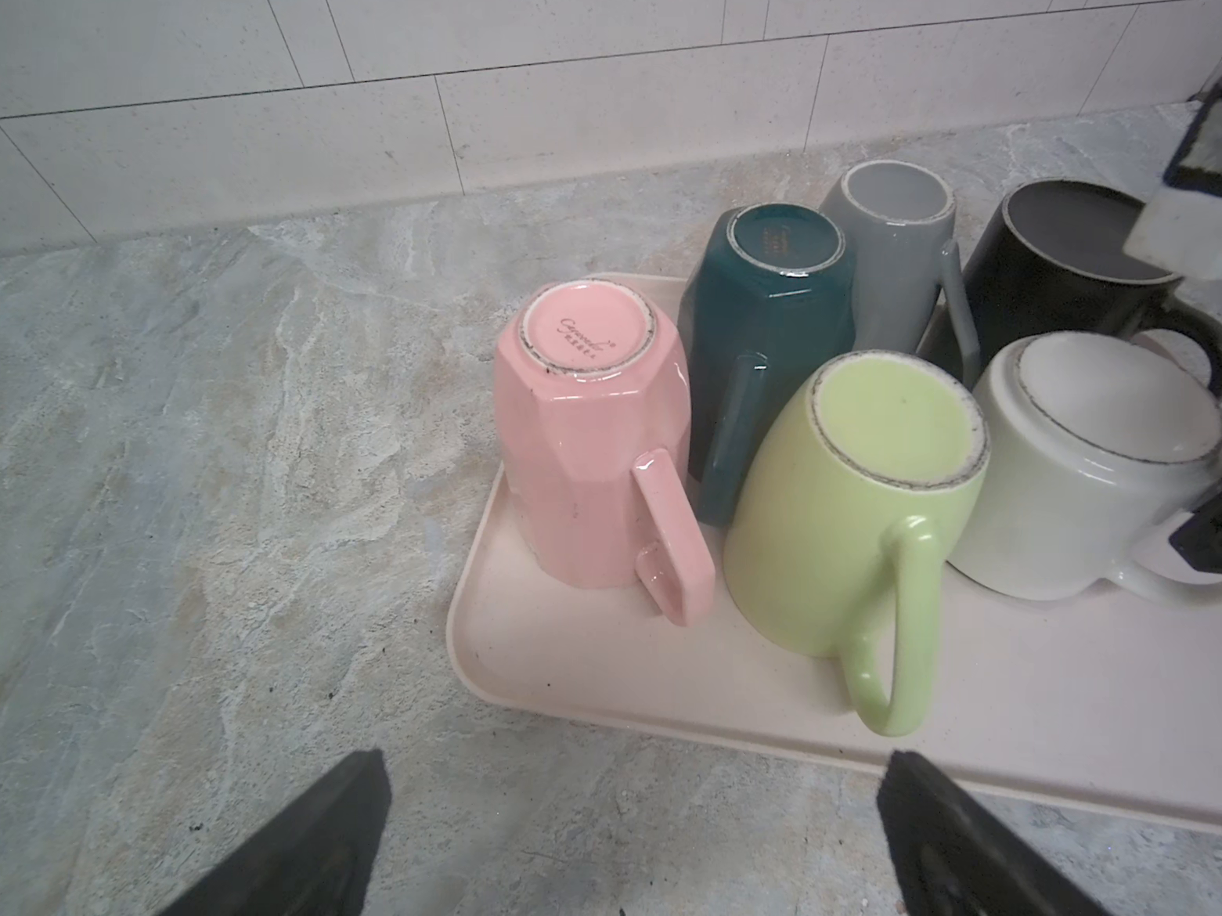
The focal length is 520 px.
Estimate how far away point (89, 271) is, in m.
0.39
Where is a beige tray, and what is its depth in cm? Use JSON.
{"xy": [1198, 718], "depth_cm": 21.7}
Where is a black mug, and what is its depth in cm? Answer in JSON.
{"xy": [1052, 275], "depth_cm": 22.8}
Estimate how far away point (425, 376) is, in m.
0.33
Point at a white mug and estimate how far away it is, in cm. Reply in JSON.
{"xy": [1104, 428], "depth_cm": 19.3}
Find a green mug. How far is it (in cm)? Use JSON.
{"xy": [864, 477], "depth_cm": 15.7}
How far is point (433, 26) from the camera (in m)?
0.39
